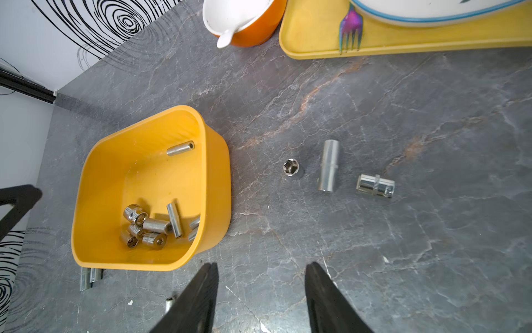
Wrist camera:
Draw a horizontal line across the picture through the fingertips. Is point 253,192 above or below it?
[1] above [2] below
1
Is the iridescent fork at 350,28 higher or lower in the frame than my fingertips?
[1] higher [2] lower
1
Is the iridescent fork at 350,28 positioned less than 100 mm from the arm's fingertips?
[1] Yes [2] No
2
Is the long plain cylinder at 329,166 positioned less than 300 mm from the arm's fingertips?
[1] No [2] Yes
2
